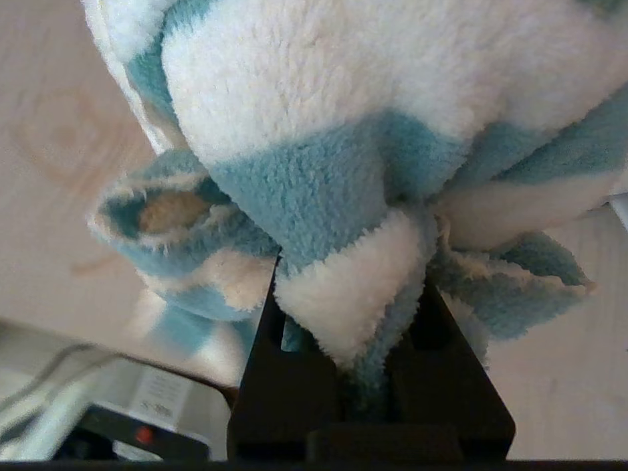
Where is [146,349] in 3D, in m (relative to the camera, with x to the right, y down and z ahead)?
(-0.139, 0.095, 0.356)

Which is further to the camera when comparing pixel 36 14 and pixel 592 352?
pixel 36 14

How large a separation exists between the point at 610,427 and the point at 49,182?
54.5 cm

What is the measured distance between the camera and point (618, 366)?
0.36 meters

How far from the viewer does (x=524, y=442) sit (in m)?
0.35

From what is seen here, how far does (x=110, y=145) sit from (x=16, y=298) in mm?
164

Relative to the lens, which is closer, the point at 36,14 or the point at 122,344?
the point at 122,344

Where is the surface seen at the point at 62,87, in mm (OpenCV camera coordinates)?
(-265, -156, 450)

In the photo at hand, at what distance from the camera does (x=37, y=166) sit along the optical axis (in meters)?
0.42

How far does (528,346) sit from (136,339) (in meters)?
0.33

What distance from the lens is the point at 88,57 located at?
0.46 metres

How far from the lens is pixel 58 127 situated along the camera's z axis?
1.419ft

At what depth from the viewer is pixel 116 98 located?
44.0cm

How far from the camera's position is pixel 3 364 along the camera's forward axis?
120.2 cm

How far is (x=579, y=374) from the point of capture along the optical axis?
364 mm

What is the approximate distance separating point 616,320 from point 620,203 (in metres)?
0.10
